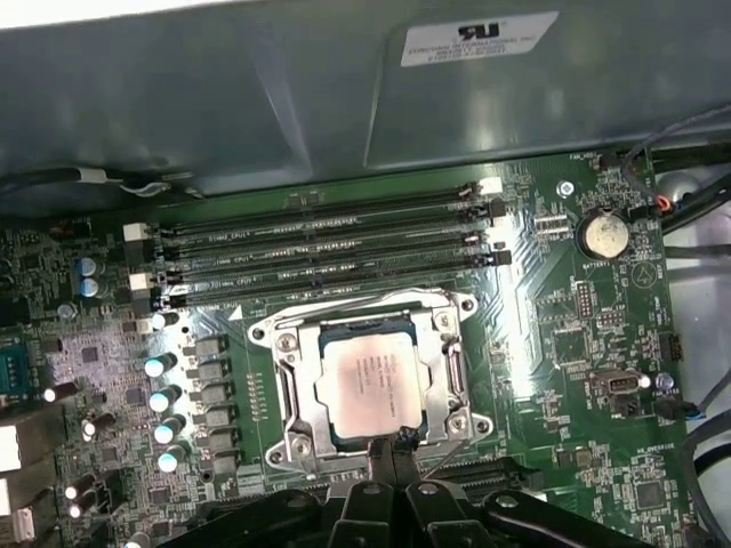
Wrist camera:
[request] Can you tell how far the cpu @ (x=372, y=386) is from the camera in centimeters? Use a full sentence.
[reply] Seen from the camera, the cpu @ (x=372, y=386) lies at a depth of 19.7 cm.
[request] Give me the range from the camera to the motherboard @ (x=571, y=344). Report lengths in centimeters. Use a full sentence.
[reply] As far as I can tell, the motherboard @ (x=571, y=344) is 20.9 cm from the camera.
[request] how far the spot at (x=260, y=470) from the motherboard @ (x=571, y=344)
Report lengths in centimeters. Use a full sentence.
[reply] In the real scene, the spot at (x=260, y=470) and the motherboard @ (x=571, y=344) are separated by 15.4 cm, point to point.
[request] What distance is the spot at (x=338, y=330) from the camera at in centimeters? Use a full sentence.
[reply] From the lens, the spot at (x=338, y=330) is about 20.0 cm away.
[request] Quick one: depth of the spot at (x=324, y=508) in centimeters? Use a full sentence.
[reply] The range from the camera to the spot at (x=324, y=508) is 10.0 cm.
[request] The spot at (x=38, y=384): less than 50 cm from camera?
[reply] yes
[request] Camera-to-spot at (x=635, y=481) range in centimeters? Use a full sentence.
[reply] The distance between the camera and the spot at (x=635, y=481) comes out to 21.1 cm.
